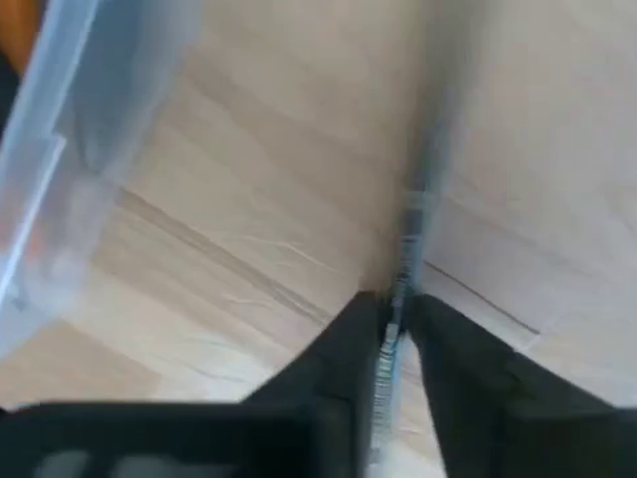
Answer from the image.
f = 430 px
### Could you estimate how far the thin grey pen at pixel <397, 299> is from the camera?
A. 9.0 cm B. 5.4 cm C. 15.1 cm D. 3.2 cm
A.

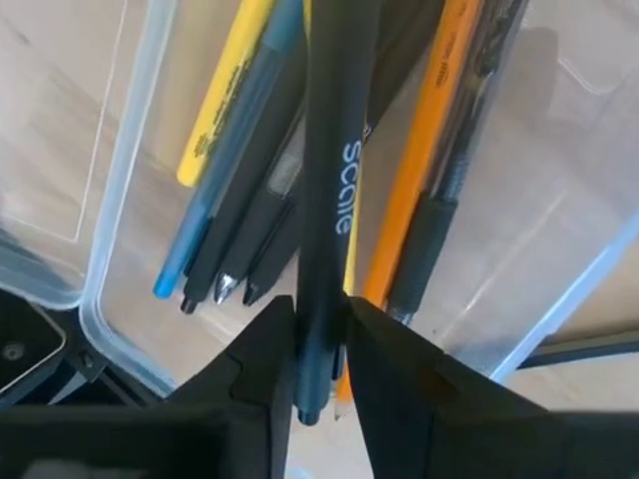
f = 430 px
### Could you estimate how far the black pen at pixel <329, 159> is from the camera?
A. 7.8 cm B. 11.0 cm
A.

